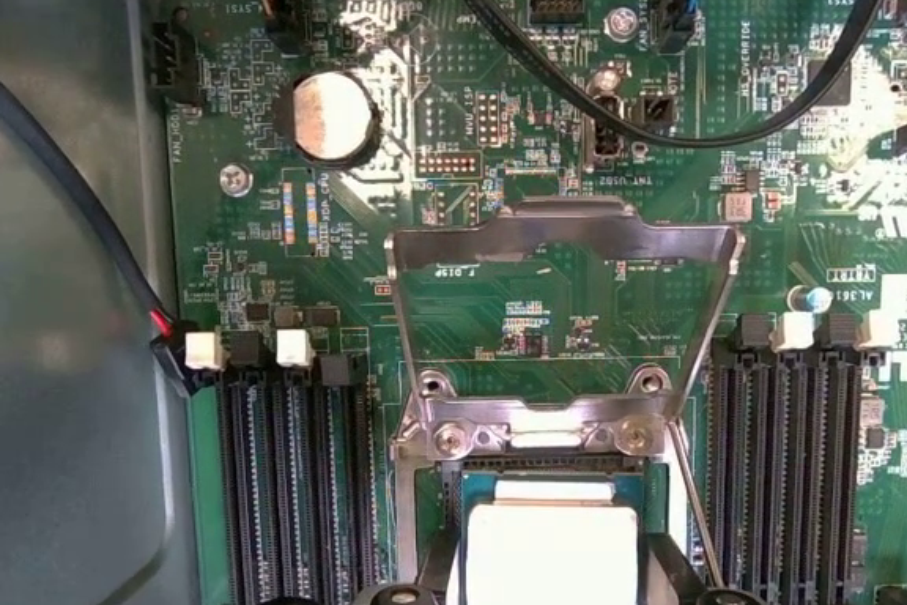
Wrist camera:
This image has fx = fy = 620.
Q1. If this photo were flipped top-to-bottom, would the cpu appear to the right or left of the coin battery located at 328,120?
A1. right

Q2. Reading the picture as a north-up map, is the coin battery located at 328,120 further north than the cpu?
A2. yes

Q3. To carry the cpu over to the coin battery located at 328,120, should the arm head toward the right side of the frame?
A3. no

